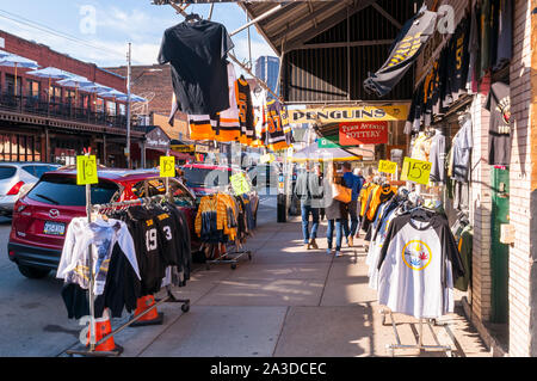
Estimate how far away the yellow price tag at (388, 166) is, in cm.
685.5
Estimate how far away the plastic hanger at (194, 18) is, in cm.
663.7
